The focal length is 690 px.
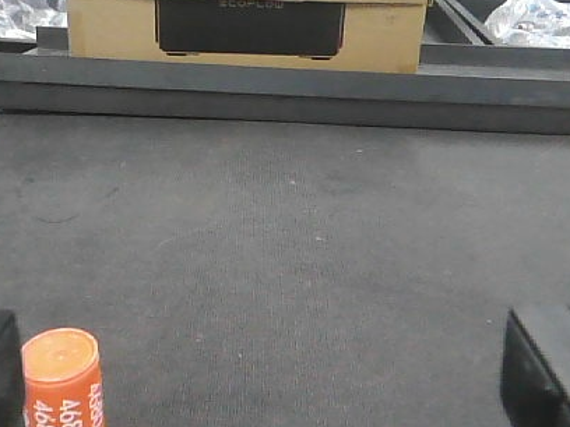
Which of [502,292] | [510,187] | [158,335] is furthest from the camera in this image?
[510,187]

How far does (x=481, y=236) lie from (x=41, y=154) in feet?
1.621

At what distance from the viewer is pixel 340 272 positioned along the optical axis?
62.3 cm

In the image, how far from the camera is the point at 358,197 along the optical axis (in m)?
0.744

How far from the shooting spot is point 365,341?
0.547 meters

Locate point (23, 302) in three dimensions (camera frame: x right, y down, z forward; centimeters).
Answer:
(-21.1, 7.1, 56.4)

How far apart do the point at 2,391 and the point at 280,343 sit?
0.447 meters

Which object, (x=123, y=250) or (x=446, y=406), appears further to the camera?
(x=123, y=250)

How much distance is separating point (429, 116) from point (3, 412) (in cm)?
85.1

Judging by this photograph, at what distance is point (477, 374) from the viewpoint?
0.524 metres

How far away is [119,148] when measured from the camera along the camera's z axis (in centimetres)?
81.8

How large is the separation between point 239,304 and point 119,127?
0.386m

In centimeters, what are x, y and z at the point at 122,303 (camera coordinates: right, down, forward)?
(-13.2, 7.3, 56.6)

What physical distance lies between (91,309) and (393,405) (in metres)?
0.244

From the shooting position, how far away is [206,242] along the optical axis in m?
0.654

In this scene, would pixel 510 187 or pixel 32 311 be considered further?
pixel 510 187

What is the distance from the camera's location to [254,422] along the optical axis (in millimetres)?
470

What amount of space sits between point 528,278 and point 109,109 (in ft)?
1.795

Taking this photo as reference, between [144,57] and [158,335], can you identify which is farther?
[144,57]

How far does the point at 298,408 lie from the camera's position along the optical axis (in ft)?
1.583

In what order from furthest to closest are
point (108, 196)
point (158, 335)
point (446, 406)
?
1. point (108, 196)
2. point (158, 335)
3. point (446, 406)

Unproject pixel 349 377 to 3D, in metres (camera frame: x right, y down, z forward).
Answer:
(0.046, 0.117, 0.512)

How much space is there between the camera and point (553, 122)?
0.913 meters
